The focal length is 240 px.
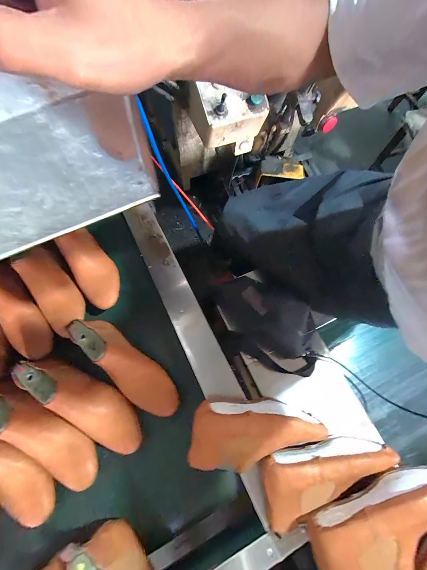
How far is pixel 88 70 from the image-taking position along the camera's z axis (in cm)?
13.9

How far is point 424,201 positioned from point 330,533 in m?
0.52

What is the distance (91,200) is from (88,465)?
1.750ft

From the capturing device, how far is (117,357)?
0.53 m

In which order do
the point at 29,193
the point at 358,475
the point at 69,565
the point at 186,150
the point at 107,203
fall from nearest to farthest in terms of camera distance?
the point at 29,193 < the point at 107,203 < the point at 69,565 < the point at 358,475 < the point at 186,150

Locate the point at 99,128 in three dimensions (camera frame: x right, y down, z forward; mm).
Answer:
(-99, -137, 206)

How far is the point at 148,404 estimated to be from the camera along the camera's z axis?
53.8cm

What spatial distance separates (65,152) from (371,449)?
0.73 meters

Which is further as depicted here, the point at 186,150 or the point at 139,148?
the point at 186,150

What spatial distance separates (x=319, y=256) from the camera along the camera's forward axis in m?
0.59

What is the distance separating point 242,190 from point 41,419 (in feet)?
4.45

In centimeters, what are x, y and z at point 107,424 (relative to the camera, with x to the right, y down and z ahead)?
(-22.7, 30.0, 50.7)

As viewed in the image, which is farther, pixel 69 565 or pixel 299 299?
pixel 299 299

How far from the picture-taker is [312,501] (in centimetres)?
43.9

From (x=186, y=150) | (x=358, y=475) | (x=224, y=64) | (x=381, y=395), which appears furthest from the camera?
(x=186, y=150)

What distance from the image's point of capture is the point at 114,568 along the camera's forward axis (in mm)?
395

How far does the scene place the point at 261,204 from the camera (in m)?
0.72

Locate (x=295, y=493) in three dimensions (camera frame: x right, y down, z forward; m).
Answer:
(0.151, 0.385, 0.436)

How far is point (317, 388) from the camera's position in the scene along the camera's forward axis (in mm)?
609

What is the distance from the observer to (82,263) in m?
0.60

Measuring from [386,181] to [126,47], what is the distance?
0.59 m

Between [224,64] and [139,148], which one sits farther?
[139,148]

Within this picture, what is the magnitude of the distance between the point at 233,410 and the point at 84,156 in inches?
18.66
